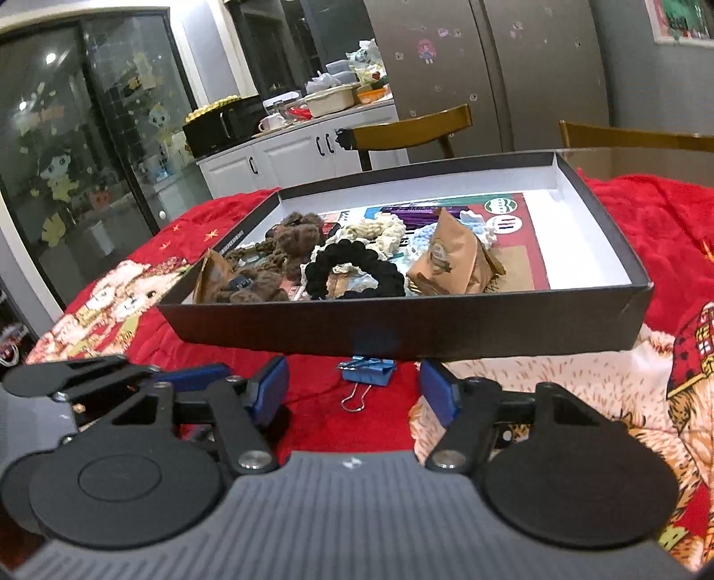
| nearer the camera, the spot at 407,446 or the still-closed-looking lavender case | can't see any still-closed-looking lavender case |
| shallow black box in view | yes |
